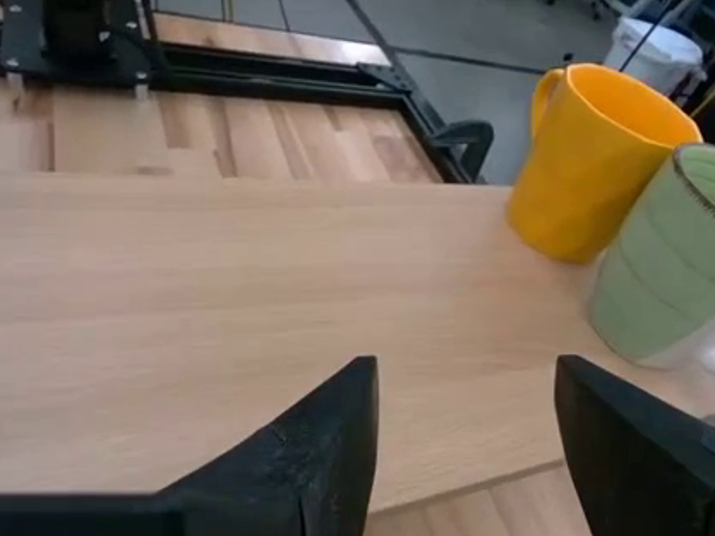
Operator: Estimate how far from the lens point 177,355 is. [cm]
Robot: 23.4 centimeters
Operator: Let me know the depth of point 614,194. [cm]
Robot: 30.6 centimeters
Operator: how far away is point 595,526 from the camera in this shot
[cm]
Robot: 8.3 centimeters
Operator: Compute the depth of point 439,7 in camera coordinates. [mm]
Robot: 3627 millimeters
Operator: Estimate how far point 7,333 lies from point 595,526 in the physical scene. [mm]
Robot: 219 millimeters
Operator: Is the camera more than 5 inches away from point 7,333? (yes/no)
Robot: yes
